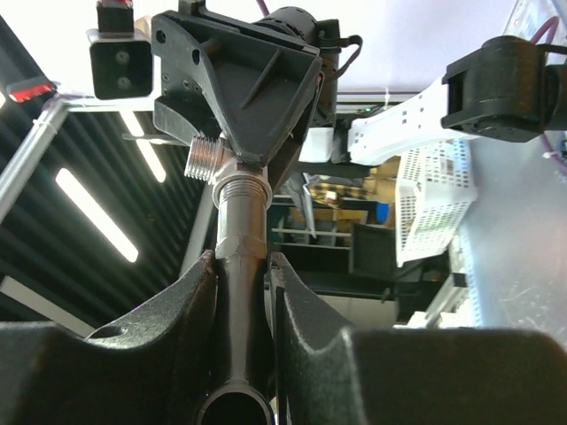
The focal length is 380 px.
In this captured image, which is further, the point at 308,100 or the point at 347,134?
the point at 347,134

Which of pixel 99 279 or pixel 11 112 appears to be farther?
pixel 99 279

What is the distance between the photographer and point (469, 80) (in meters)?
0.371

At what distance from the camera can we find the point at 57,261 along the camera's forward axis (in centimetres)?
279.9

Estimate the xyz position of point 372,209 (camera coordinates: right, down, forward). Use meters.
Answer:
(1.082, -0.039, 4.741)

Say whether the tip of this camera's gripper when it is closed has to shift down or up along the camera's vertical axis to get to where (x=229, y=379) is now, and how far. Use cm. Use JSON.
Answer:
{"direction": "down", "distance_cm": 2.6}

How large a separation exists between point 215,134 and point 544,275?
47.0 centimetres

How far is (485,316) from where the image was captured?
66.7 centimetres

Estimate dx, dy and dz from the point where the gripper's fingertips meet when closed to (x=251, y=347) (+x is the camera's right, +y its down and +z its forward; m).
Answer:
(0.005, 0.020, -0.040)

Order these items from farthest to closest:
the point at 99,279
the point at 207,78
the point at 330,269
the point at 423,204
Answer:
the point at 330,269, the point at 99,279, the point at 423,204, the point at 207,78

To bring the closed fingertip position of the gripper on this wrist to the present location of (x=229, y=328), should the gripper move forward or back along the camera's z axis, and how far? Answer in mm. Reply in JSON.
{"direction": "back", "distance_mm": 37}

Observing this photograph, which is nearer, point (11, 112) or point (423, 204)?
point (423, 204)

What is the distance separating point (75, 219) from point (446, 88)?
3.038 m

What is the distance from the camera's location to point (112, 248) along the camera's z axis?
325.8 cm

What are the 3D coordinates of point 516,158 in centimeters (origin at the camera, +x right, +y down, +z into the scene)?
(34.4, -8.0, 58.2)

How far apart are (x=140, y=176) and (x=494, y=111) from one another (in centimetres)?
357.9

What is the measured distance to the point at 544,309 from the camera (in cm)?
48.6

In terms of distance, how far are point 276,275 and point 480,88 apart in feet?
1.091

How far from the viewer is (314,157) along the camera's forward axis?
56.4cm

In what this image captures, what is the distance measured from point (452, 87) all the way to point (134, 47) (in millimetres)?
305

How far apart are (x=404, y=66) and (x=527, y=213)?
1.128ft

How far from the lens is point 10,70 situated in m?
2.106

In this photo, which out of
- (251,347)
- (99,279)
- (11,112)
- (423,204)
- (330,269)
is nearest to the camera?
(251,347)

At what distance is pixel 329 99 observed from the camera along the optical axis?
357 millimetres

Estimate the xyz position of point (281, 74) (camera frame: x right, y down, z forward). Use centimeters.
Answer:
(-0.2, -7.5, 20.7)

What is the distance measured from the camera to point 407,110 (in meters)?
0.450

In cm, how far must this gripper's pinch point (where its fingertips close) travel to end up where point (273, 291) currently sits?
4.1
